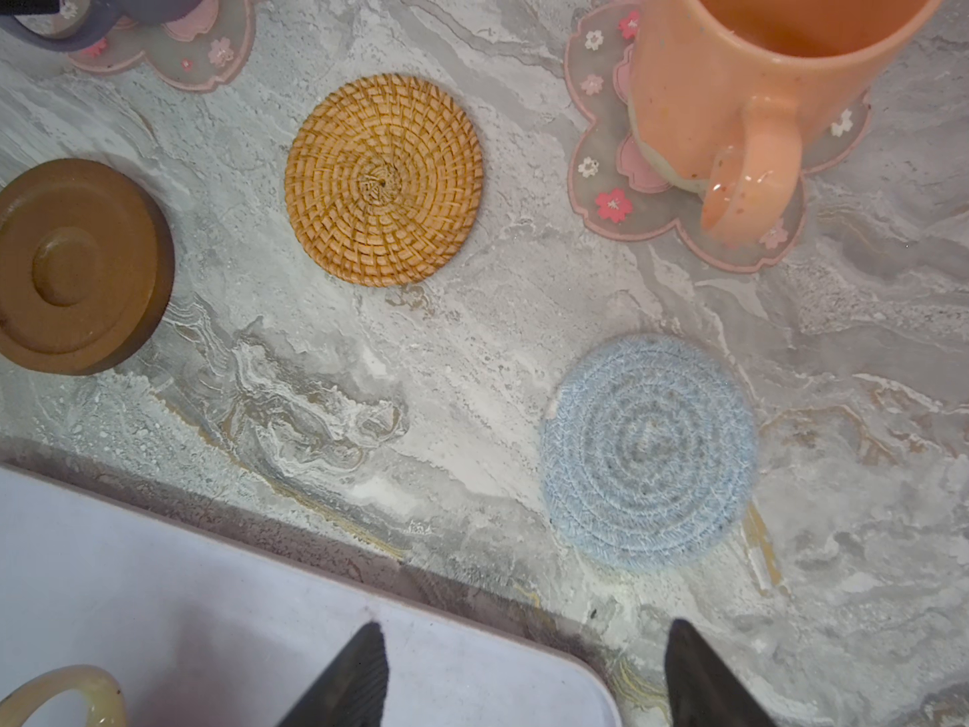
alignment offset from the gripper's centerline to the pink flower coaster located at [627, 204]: 0.05 m right and 0.07 m up
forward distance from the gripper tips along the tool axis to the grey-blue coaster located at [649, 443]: 0.13 m
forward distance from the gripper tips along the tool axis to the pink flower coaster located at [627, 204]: 0.19 m
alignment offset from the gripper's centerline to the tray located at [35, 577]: 0.26 m left and 0.10 m down
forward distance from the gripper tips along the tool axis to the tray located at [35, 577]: 0.11 m
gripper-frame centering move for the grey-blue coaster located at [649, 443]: 0.06 m right and 0.03 m down
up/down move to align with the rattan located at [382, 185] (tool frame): 0.07 m up
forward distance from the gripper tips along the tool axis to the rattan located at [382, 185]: 0.20 m
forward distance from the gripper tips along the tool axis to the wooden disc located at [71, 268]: 0.18 m
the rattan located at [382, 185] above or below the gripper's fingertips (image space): above
